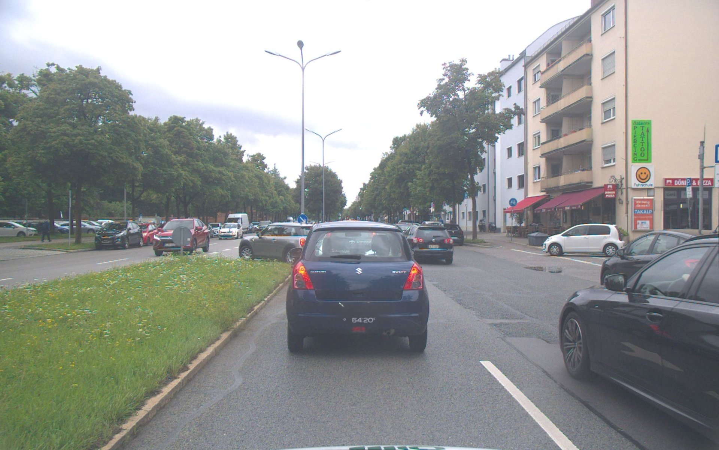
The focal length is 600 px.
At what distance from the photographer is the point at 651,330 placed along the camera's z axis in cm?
472

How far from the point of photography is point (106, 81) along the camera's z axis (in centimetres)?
3858

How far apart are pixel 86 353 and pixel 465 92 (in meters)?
39.0

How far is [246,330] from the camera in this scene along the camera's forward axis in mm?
8413

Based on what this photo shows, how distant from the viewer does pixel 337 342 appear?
7519 mm

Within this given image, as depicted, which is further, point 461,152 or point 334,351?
point 461,152

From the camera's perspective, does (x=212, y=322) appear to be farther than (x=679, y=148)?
No

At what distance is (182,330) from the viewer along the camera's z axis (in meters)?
6.69

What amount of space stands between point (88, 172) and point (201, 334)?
36252 millimetres

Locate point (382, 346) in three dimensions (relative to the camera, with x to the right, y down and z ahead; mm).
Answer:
(207, 1440, 7320)

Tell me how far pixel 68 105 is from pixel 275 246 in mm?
27867

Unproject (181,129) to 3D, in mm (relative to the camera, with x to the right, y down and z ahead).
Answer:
(-17147, -8075, 56187)

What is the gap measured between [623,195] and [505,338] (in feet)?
104

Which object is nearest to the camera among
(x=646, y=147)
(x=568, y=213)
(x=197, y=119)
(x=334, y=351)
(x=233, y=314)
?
(x=334, y=351)

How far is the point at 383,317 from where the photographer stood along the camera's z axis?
22.1 feet

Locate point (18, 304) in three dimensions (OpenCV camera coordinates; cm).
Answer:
(-522, 120, 911)

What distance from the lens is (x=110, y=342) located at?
6291 mm

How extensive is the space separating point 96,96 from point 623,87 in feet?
106

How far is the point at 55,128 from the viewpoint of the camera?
36.9 meters

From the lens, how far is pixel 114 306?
8.89m

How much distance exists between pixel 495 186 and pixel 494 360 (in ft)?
202

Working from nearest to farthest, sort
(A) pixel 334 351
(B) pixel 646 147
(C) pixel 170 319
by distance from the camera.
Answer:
(A) pixel 334 351, (C) pixel 170 319, (B) pixel 646 147

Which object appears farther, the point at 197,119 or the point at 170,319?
the point at 197,119
